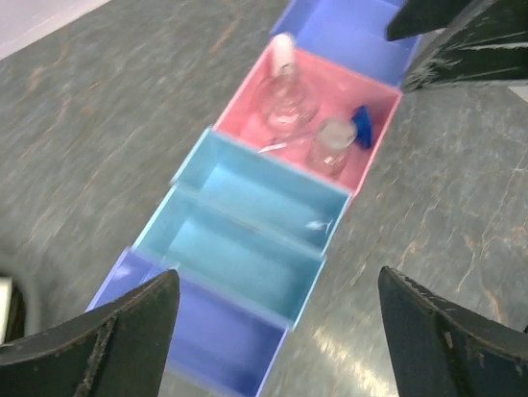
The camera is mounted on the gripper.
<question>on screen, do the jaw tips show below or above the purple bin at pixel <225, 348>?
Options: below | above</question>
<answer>above</answer>
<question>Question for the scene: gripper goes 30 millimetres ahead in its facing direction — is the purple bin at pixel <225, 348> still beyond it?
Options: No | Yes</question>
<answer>Yes</answer>
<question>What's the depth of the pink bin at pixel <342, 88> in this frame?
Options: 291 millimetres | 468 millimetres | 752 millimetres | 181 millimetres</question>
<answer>468 millimetres</answer>
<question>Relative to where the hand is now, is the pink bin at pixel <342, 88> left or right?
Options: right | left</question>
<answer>right</answer>
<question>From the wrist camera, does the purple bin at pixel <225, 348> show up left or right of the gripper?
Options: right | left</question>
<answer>left</answer>
